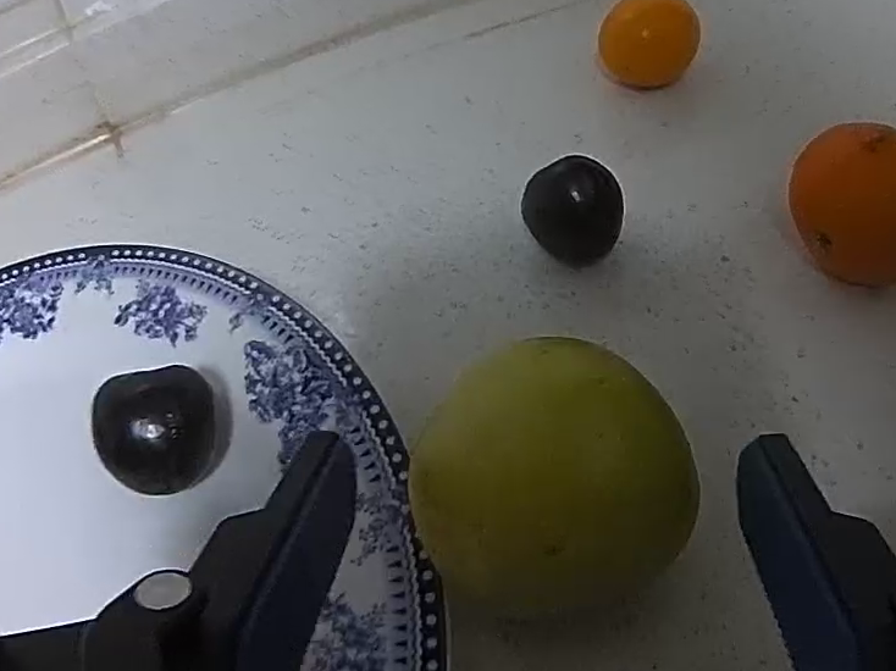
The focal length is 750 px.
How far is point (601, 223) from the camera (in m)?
0.18
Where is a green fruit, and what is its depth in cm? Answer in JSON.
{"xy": [556, 476], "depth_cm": 10.7}
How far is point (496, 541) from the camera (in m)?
0.11
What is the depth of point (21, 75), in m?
0.22
